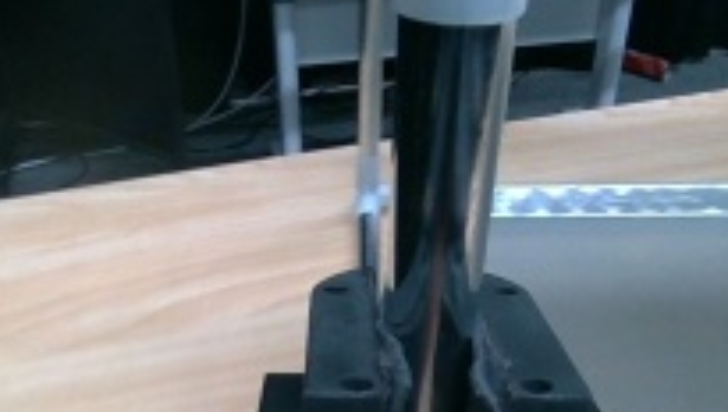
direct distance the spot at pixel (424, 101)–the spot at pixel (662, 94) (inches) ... 85.4
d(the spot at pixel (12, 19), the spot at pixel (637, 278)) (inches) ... 61.1
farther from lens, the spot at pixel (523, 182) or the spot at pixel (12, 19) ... spot at pixel (12, 19)
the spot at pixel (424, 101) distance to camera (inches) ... 3.2
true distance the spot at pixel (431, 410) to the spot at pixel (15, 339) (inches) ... 9.8
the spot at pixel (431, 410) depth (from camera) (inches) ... 3.5
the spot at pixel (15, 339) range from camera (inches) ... 11.4
